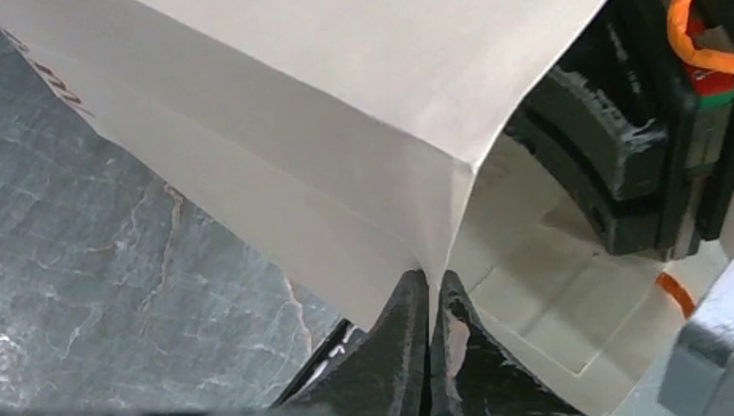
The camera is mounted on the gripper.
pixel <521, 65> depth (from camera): 11.3 centimeters
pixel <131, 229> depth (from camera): 33.5 centimeters
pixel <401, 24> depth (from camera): 12.3 centimeters
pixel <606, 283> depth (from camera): 19.1 centimeters
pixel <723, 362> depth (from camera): 11.2 centimeters
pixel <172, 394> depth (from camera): 34.3 centimeters
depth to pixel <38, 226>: 32.0 centimeters
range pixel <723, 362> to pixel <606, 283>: 8.0 centimeters
